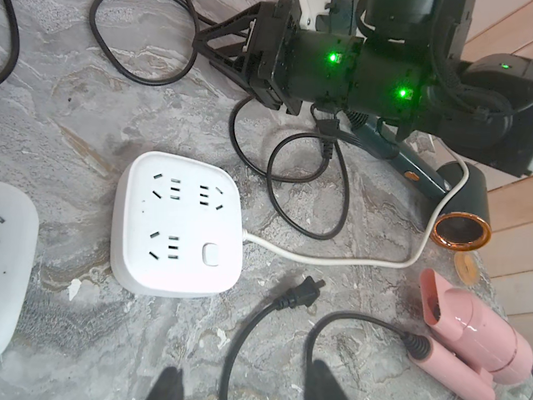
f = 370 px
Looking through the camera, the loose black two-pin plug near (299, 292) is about 32 centimeters away.
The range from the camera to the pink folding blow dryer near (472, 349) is 41 centimeters.
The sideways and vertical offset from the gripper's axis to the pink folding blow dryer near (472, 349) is 26 centimeters right and 27 centimeters down.
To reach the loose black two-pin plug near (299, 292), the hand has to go right.
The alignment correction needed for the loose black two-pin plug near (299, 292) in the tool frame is 5 centimeters right and 15 centimeters down.
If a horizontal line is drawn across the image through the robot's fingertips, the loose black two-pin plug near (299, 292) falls above it.
